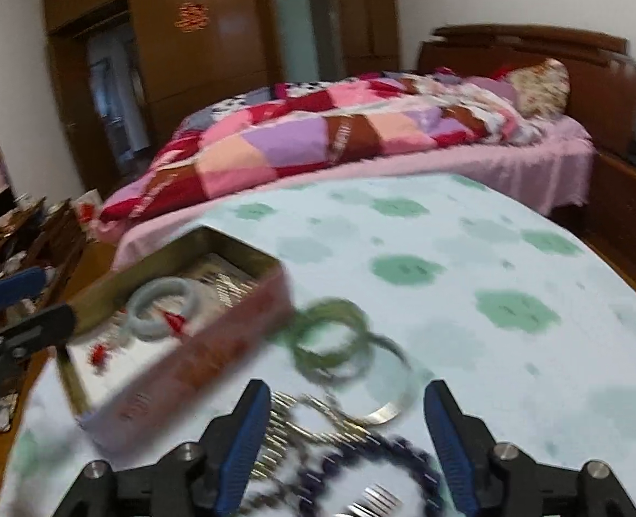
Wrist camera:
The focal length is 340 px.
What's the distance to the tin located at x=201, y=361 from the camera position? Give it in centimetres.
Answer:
Around 21.5 cm.
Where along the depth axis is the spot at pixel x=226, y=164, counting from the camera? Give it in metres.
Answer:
Around 0.927 m.
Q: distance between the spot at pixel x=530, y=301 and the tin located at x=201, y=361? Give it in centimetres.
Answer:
Around 26.1 cm.
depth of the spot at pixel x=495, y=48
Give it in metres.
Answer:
Around 1.620 m.
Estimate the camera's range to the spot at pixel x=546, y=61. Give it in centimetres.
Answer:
Around 119.8 cm.
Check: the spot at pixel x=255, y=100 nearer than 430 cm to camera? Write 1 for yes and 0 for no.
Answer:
1
